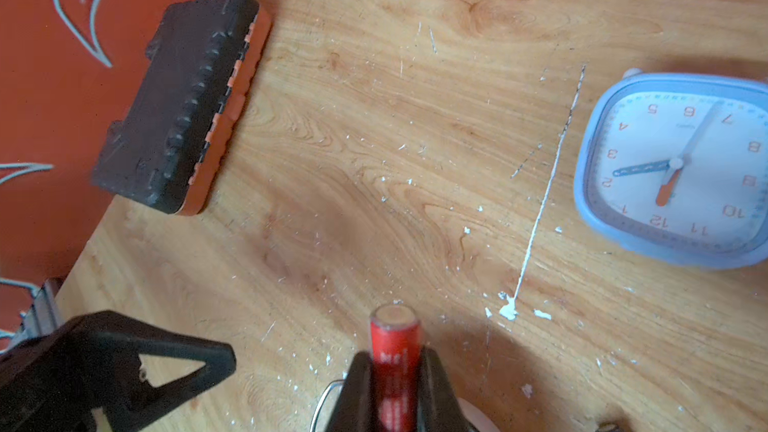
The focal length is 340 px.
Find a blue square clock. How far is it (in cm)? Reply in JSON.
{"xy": [691, 166], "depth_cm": 18.0}
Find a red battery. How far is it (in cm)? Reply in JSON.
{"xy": [394, 351], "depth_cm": 8.1}
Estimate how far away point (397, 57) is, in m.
0.345
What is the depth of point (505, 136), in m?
0.268
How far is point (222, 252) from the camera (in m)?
0.375
